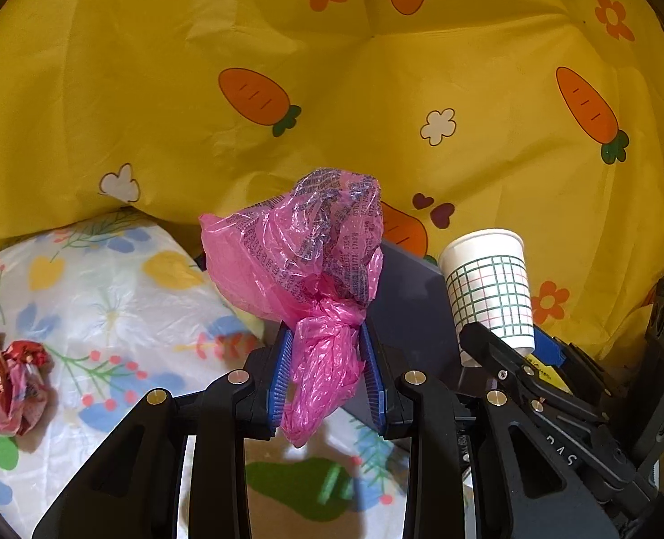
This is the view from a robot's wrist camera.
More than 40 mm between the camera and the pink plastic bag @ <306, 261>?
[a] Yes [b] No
a
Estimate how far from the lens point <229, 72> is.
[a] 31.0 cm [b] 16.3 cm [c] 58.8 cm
a
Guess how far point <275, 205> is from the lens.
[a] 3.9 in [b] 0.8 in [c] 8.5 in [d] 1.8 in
a
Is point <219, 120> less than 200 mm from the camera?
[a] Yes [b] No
b
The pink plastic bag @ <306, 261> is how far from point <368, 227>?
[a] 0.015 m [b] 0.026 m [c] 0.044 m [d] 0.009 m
b
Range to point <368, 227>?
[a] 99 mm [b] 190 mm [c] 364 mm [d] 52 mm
a
